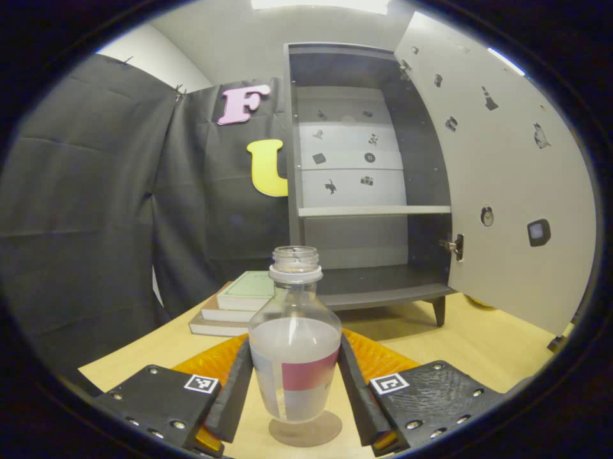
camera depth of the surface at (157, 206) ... 0.859 m.
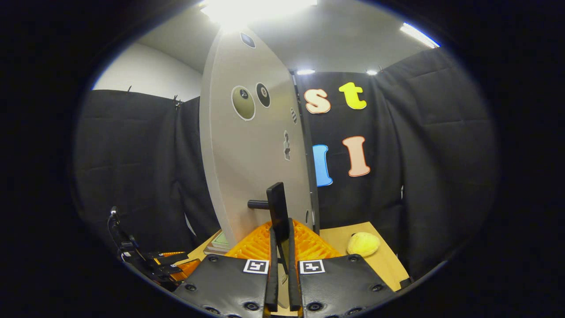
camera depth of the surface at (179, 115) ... 0.618 m.
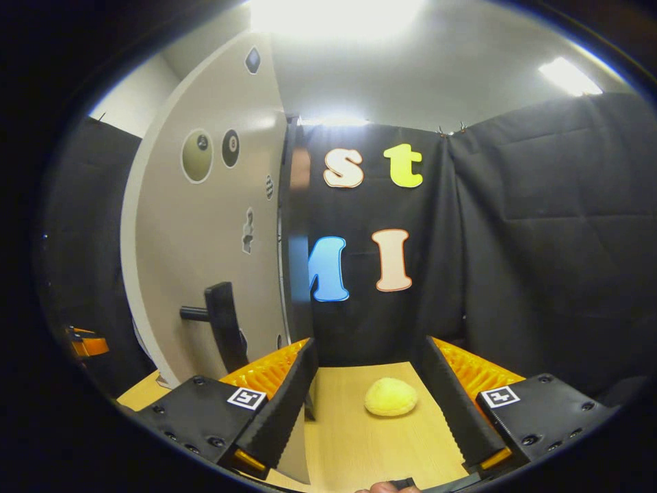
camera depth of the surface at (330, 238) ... 0.828 m.
